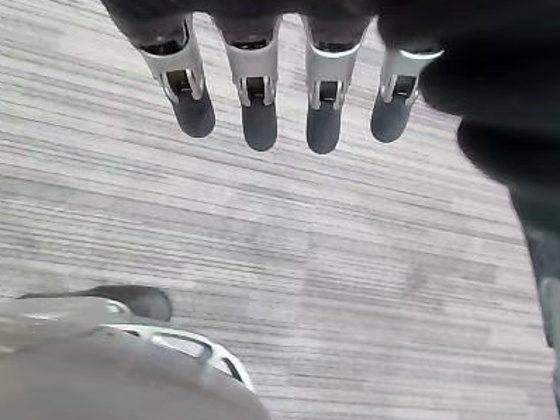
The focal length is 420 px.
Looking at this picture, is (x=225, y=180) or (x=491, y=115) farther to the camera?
(x=225, y=180)

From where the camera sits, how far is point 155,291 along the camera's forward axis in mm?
565

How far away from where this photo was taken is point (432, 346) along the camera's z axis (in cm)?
65.3

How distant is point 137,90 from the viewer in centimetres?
59.3

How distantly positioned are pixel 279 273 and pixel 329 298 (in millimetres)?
86

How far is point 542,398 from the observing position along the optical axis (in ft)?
2.308

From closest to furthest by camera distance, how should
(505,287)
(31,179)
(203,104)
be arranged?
(203,104) < (31,179) < (505,287)

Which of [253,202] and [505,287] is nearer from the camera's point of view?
[253,202]

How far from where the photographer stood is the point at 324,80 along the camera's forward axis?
0.492ft

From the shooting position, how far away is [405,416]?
0.633 metres

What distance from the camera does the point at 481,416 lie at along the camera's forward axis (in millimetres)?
668

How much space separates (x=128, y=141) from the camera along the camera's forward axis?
581mm

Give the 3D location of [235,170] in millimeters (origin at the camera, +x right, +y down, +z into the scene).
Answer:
(-60, -54, 606)

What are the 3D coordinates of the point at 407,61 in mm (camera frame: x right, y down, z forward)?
(37, -42, 124)

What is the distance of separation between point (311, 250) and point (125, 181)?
0.266m

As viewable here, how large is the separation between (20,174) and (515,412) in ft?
2.711

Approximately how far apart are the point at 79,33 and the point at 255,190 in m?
0.296

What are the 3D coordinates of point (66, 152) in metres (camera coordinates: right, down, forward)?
(-0.265, -0.070, 0.564)

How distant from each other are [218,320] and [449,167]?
438mm

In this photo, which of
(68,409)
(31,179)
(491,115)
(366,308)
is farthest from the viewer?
(366,308)

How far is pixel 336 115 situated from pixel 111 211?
18.18 inches

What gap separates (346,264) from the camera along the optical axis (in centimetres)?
63.0

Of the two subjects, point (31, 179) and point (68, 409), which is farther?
point (31, 179)
